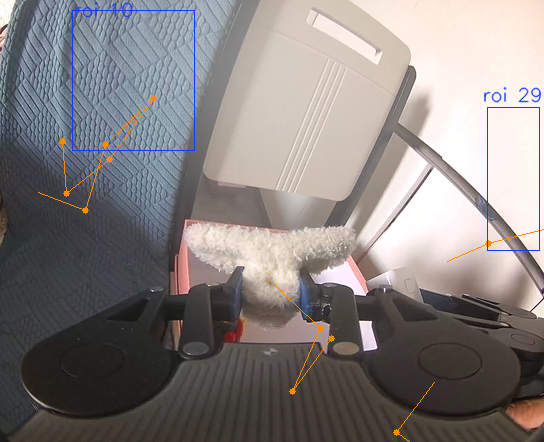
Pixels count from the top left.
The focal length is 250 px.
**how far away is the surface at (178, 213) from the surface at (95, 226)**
16.3 centimetres

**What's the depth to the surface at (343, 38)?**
31.1 centimetres

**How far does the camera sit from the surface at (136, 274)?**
37.9 centimetres

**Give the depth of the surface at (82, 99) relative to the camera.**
24.6 centimetres

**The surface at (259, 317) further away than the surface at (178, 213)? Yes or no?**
No

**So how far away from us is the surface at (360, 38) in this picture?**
31.6 centimetres

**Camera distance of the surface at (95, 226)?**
36.6 centimetres

